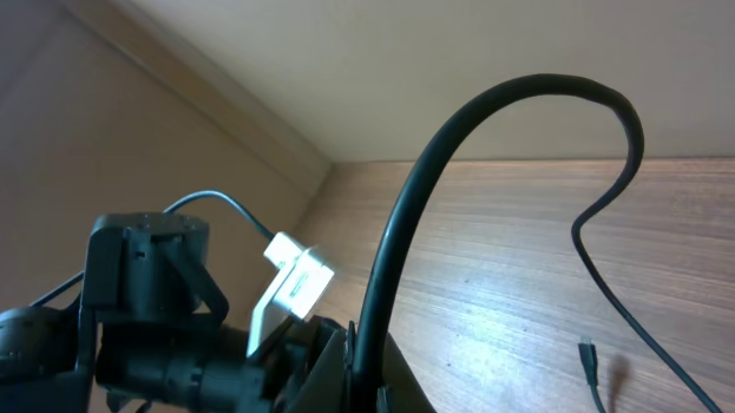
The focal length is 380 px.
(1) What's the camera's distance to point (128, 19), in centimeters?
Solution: 76.3 centimeters
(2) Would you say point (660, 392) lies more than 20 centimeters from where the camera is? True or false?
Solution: true
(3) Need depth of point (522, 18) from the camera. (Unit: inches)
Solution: 15.2 inches
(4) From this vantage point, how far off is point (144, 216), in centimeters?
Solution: 24.7 centimeters
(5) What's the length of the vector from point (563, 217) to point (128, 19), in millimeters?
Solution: 879 millimeters
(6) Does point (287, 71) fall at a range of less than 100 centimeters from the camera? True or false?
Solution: true
